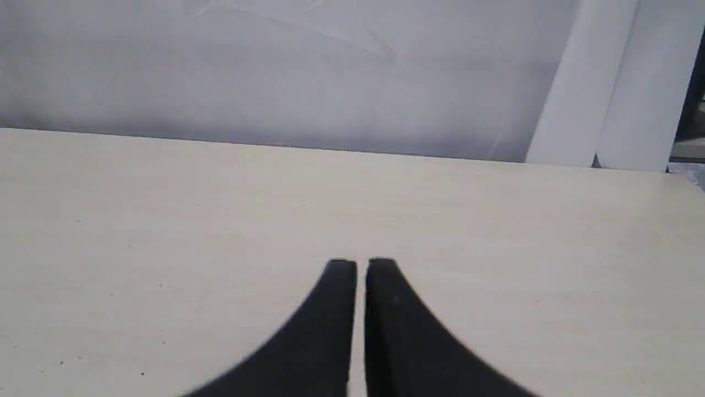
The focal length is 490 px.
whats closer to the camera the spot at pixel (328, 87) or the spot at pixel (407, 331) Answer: The spot at pixel (407, 331)
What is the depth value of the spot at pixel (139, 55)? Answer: 647 mm
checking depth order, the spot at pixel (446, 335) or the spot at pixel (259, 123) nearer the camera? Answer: The spot at pixel (446, 335)
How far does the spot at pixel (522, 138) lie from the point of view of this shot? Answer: 712 mm
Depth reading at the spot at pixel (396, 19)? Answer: 631 mm
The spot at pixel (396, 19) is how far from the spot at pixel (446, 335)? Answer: 600 mm
